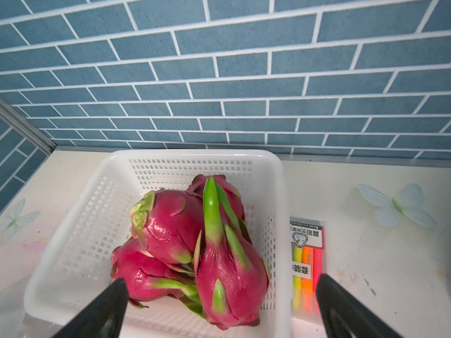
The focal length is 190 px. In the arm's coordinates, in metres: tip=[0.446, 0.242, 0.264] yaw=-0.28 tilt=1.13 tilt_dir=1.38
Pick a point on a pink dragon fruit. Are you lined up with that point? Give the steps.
Pink dragon fruit: at (166, 215)
Spot straight below the gripper: (239, 310)
Gap right in the picture ≈ -0.079 m
Gap up in the picture ≈ 0.087 m
Picture right, in the arm's axes = (cos(yaw), sin(yaw)) = (cos(-0.28), sin(-0.28)) = (0.961, -0.276)
Picture up, in the arm's axes = (-sin(yaw), cos(yaw)) = (0.276, 0.961)
Move = gap right × picture right + gap up × picture up = -0.079 × (0.961, -0.276) + 0.087 × (0.276, 0.961) = (-0.052, 0.105) m
Target = tip + move = (0.446, 0.242) + (-0.052, 0.105) = (0.394, 0.347) m
Distance to move = √((-0.052)² + 0.105²) = 0.117 m
Lined up (within 0.02 m)? 0.117 ≥ 0.02, so no
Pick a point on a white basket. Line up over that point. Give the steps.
White basket: at (70, 278)
Spot straight below the gripper: (239, 310)
Gap right in the picture ≈ -0.274 m
Gap up in the picture ≈ 0.044 m
Picture right, in the arm's axes = (cos(yaw), sin(yaw)) = (cos(-0.28), sin(-0.28)) = (0.961, -0.276)
Picture up, in the arm's axes = (-sin(yaw), cos(yaw)) = (0.276, 0.961)
Move = gap right × picture right + gap up × picture up = -0.274 × (0.961, -0.276) + 0.044 × (0.276, 0.961) = (-0.251, 0.118) m
Target = tip + move = (0.446, 0.242) + (-0.251, 0.118) = (0.195, 0.360) m
Distance to move = √((-0.251)² + 0.118²) = 0.277 m
Lined up to begin with (within 0.02 m)? 0.277 ≥ 0.02, so no
